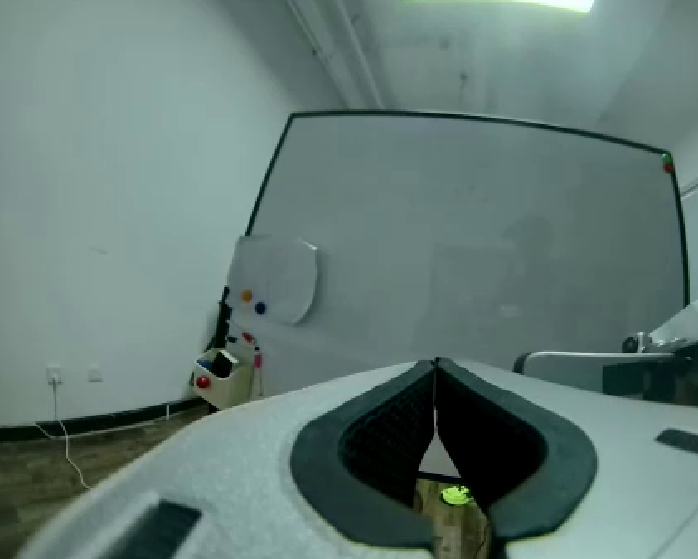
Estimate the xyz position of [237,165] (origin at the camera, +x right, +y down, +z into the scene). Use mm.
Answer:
(-902, -847, 1850)

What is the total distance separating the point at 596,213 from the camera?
375mm

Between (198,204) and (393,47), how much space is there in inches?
89.95

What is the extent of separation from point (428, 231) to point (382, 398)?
0.50 meters

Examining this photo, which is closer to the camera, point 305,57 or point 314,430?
point 314,430

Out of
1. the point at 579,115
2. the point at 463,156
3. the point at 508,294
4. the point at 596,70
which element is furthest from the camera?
the point at 579,115

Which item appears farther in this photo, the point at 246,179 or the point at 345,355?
the point at 246,179

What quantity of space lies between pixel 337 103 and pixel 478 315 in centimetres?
321.7

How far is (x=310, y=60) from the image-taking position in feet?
6.97

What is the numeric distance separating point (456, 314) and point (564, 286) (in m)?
0.24

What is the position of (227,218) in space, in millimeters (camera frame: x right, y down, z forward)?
(-936, -436, 1891)

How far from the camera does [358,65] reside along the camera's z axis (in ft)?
6.88

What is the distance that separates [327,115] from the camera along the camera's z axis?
0.69m

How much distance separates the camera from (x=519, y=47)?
1.30 meters

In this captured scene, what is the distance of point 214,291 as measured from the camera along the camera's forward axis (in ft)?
6.25

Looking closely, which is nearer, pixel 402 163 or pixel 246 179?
pixel 402 163

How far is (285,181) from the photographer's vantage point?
70.1cm

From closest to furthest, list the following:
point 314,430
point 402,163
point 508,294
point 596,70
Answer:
point 314,430 → point 508,294 → point 402,163 → point 596,70

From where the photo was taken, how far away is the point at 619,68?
2.958ft

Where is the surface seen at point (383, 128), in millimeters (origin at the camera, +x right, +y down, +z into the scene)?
(78, -409, 605)

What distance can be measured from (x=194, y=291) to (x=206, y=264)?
7.88 inches

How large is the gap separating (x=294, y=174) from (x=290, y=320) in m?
0.40

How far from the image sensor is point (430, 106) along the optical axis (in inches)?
99.64
